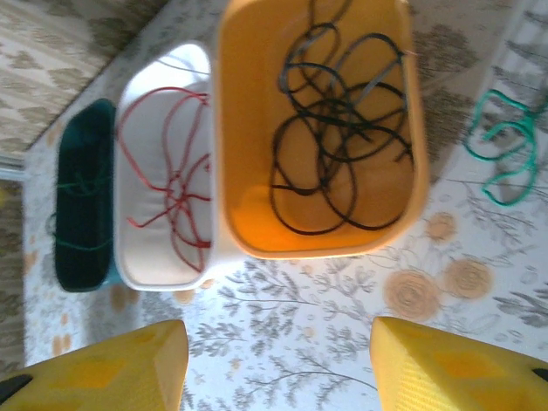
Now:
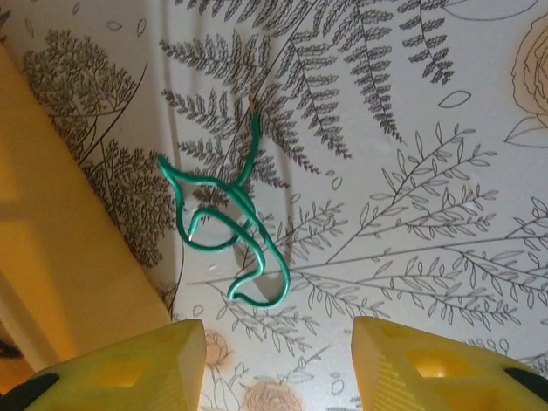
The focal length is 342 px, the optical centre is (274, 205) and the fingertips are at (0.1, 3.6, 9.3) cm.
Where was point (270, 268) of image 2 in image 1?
[515, 182]
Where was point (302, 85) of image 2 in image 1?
out of view
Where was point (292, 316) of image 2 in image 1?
[516, 218]
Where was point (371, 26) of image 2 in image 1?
out of view
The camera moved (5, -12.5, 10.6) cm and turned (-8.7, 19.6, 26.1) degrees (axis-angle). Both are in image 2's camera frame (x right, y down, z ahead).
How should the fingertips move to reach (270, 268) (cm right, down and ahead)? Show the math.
In image 1: (515, 182)
Lens distortion: small
Without the rotation = (515, 182) rotated by (8.7, -19.6, -26.1) degrees = (338, 68)
Parallax in y = 68 − 268 = -200 px
Pixels from centre = 68 − 205 = -137 px
Depth = (focal length × move down − pixels from centre × move ahead) / parallax = (342 × (-12.5) − (-137) × 10.6) / (-200) = (-4275 − (-1452.2)) / (-200) = -2822.8 / (-200) = 14.1 cm
Right of the camera = (x − centre x) × depth / focal length = (270 − 274) × 14.1 / 342 = -0.2 cm
Down from the camera = (y − centre y) × depth / focal length = (268 − 205) × 14.1 / 342 = 2.6 cm
Offset = (right, down, depth) − fingertips = (-0.2, 2.6, 14.1) − (0.1, 3.6, 9.3) = (-0.3, -1.0, 4.8) cm
Between the fingers? no
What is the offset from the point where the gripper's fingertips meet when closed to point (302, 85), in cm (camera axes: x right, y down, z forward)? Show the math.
In image 1: out of view, so can't triangulate
Depth ≈ 11.9 cm
Right of the camera = (x − centre x) × depth / focal length = (302 − 274) × 11.9 / 342 = 1.0 cm
Down from the camera = (y − centre y) × depth / focal length = (85 − 205) × 11.9 / 342 = -4.2 cm
Offset = (right, down, depth) − fingertips = (1.0, -4.2, 11.9) − (0.1, 3.6, 9.3) = (0.9, -7.8, 2.6) cm
Between the fingers? no
